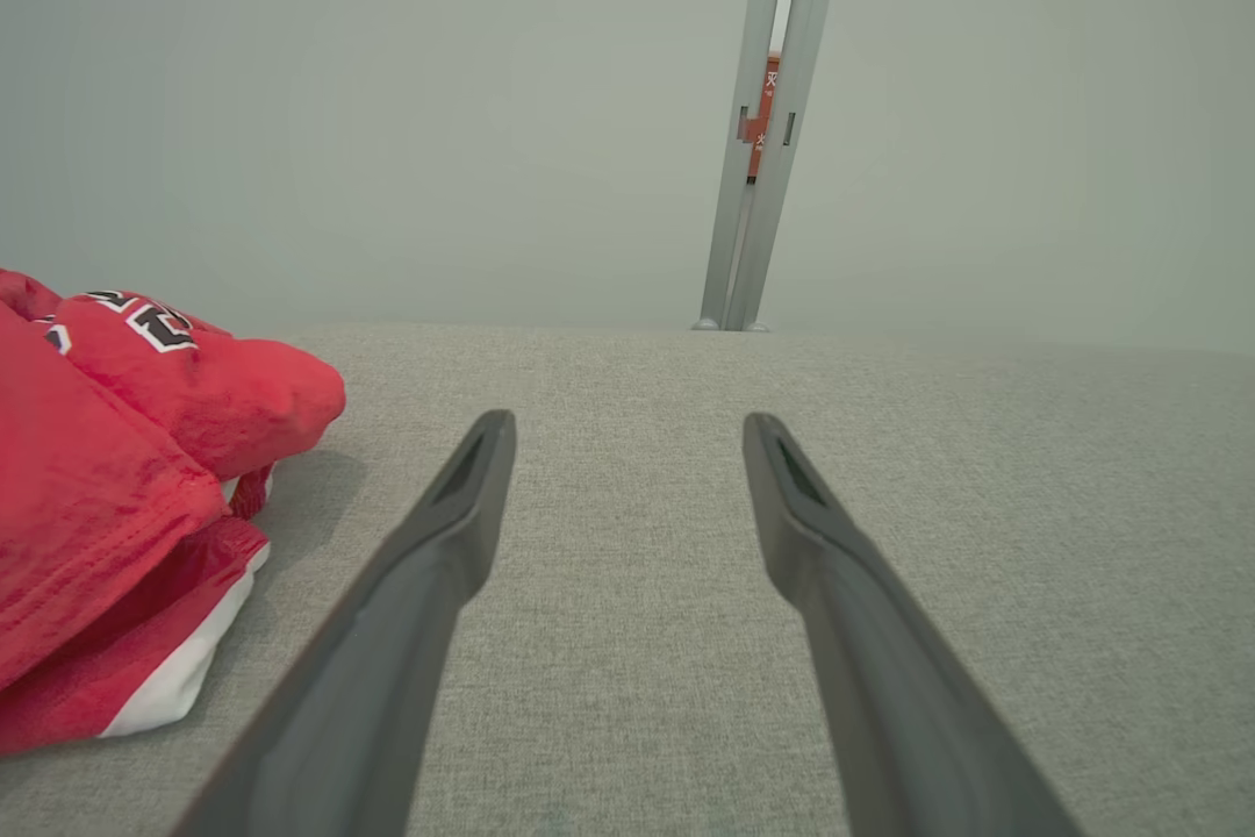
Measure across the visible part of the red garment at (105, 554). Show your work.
Real size: about 15.0 cm
Edge pixels: (105, 293), (105, 734)
Size in the image = 734 - 293 = 441 px
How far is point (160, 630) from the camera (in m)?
0.178
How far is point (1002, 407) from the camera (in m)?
0.367
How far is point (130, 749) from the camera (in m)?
0.170
